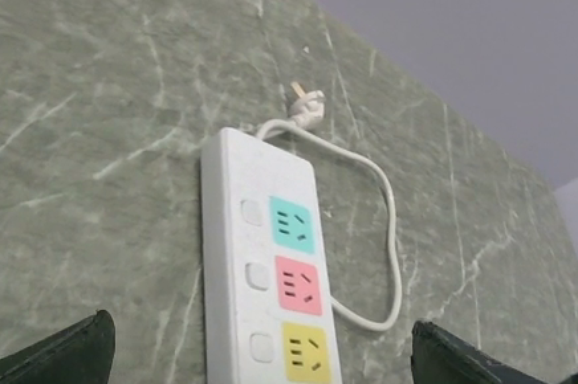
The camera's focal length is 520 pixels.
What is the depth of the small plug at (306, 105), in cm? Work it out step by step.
Physical span ≈ 3.1 cm
Edges: (306, 92), (306, 129)
Span in the image = 129 − 92 = 37 px
Depth = focal length × physical span / span in the image = 520 × 3.1 / 37 = 43.6 cm
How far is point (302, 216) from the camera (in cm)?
34.0
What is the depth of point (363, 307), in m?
0.407
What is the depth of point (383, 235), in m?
0.471
